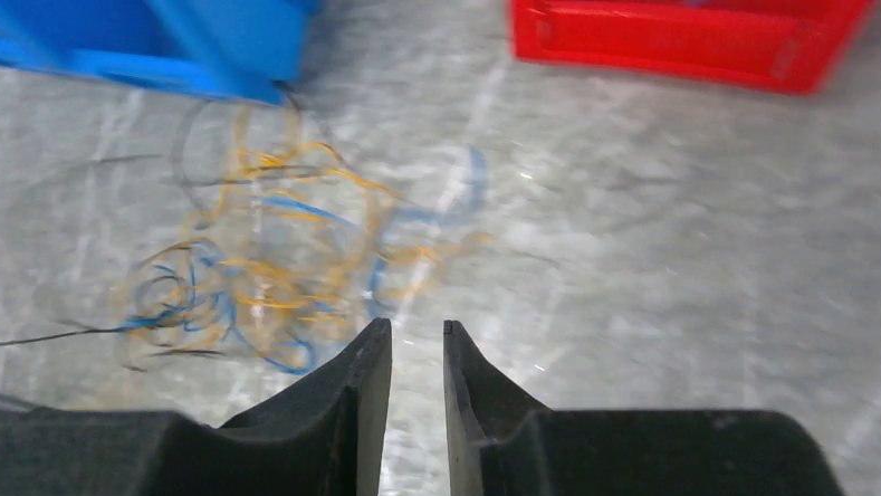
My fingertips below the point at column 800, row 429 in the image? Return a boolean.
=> false
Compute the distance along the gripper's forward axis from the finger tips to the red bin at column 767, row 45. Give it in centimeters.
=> about 9.1 centimeters
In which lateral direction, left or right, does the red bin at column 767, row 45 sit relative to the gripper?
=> right
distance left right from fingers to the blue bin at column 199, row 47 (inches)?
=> left: 4.1 inches
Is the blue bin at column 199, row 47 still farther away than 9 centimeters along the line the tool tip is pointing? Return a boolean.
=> true
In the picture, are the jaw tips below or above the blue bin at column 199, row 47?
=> below
